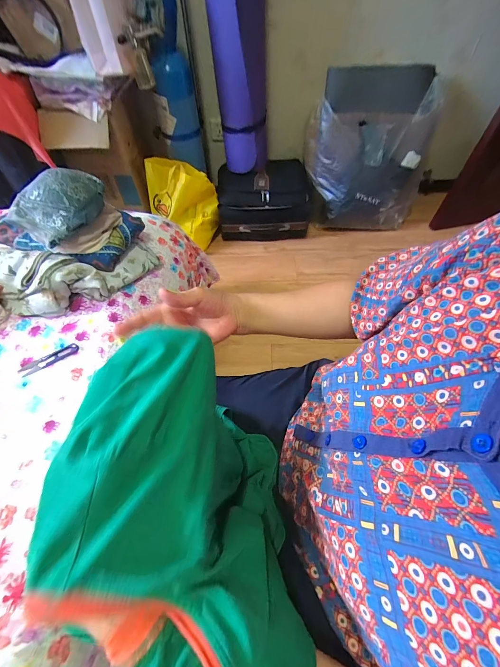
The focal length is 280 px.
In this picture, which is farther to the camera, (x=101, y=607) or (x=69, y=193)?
(x=69, y=193)

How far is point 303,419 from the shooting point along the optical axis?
383 millimetres

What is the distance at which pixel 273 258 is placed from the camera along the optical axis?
1.373 m

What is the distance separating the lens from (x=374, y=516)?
0.227 m

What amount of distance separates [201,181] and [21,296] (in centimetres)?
95.9

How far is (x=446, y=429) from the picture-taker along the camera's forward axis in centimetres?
20.4

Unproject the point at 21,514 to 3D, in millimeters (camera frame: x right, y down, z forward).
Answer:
(-325, 258, 399)

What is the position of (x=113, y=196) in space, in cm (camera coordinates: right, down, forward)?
(-65.6, -65.6, 134.6)

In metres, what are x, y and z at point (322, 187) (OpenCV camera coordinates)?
(0.354, -0.714, 1.374)

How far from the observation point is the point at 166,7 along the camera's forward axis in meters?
1.073

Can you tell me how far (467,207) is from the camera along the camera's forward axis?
4.076 ft

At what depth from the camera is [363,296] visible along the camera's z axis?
1.282ft

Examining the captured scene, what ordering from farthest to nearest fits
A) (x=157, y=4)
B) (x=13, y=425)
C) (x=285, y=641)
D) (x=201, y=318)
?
1. (x=157, y=4)
2. (x=13, y=425)
3. (x=201, y=318)
4. (x=285, y=641)

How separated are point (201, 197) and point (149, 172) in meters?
0.242

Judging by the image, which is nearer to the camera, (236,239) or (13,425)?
(13,425)

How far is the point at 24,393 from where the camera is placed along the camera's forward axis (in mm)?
492

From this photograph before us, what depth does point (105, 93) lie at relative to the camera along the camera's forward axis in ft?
3.255

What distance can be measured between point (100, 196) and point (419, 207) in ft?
5.284

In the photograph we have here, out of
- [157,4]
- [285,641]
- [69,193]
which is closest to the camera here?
[285,641]

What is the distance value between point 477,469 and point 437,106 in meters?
1.444

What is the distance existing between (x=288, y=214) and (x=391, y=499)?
4.343ft

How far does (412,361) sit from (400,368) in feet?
0.045

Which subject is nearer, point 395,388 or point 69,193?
point 395,388
